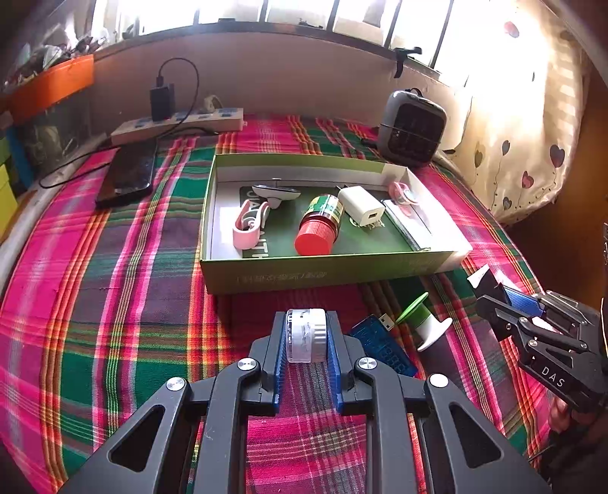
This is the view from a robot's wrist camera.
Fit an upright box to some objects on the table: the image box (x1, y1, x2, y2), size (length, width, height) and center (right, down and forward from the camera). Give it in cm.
1. green and white hook: [395, 292, 453, 352]; [3.3, 2.5, 3.1]; [8.2, 5.7, 14.8] cm

